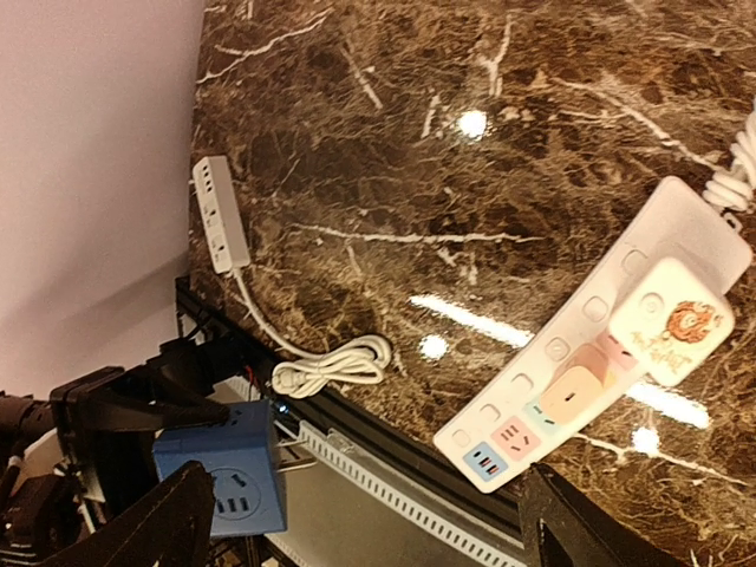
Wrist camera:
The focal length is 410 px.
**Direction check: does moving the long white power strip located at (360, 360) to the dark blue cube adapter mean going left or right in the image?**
left

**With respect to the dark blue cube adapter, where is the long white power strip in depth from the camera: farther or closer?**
farther

